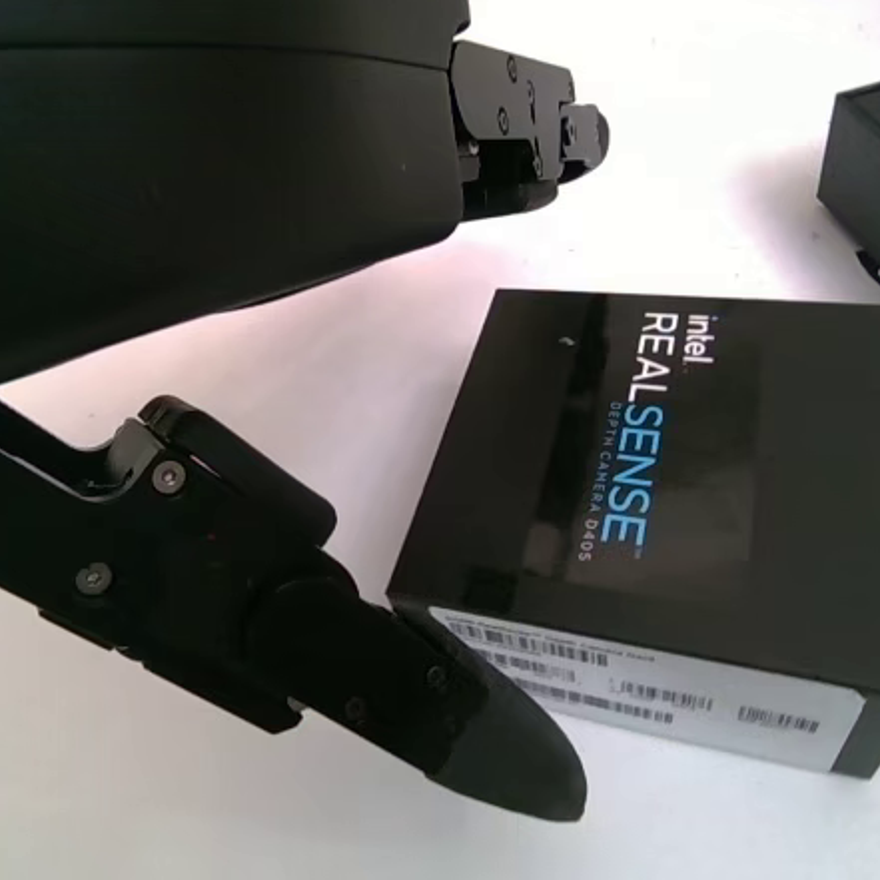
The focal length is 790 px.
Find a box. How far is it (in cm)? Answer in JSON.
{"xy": [659, 529], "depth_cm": 14.9}
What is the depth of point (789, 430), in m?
0.16
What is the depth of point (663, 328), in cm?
18.2
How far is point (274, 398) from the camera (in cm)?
24.9
